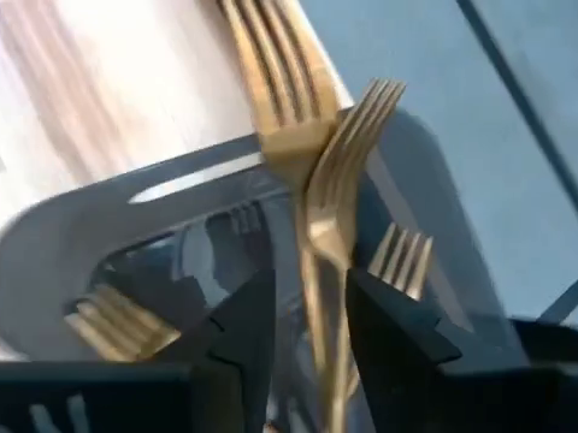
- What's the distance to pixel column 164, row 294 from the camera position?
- 0.173 m.
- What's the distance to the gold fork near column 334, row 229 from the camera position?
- 0.127 m.
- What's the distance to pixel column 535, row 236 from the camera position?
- 1.351 m.
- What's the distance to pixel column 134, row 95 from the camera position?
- 0.182 m.
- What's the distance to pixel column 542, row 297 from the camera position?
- 1.314 m.
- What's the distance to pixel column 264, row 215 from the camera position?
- 0.192 m.
